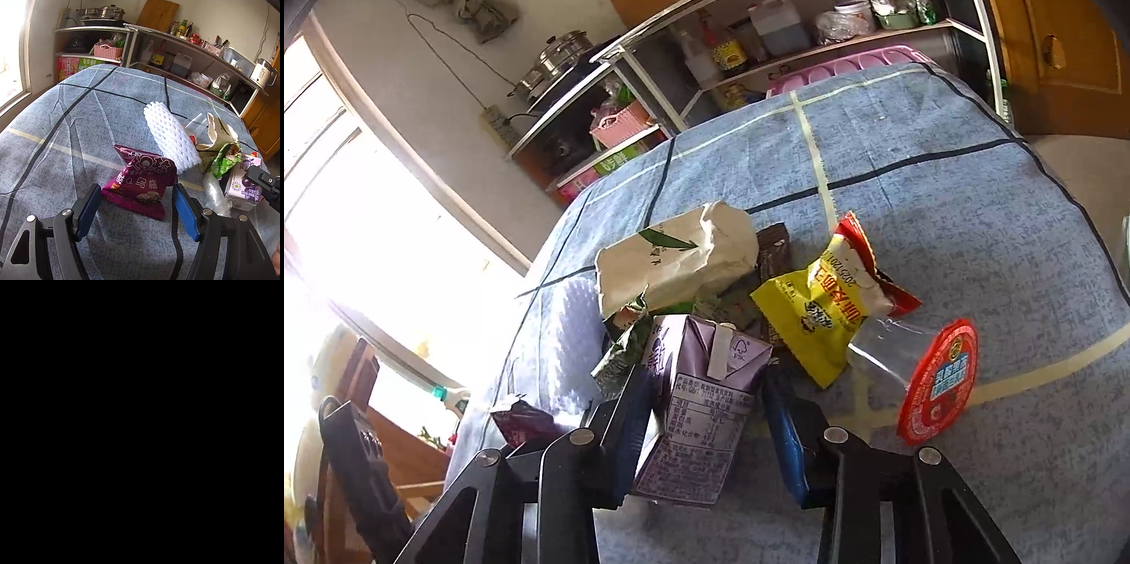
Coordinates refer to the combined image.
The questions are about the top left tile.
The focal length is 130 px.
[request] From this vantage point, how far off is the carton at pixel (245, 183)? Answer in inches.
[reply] 4.9 in.
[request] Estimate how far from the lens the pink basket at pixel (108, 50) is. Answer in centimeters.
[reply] 79.1 cm.
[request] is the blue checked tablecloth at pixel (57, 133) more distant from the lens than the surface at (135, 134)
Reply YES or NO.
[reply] NO.
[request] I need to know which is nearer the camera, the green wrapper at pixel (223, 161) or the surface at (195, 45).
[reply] The green wrapper at pixel (223, 161).
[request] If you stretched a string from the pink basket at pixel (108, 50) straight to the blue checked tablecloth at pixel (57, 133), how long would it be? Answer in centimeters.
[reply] 92.6 cm.
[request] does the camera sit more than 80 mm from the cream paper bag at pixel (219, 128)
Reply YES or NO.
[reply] YES.
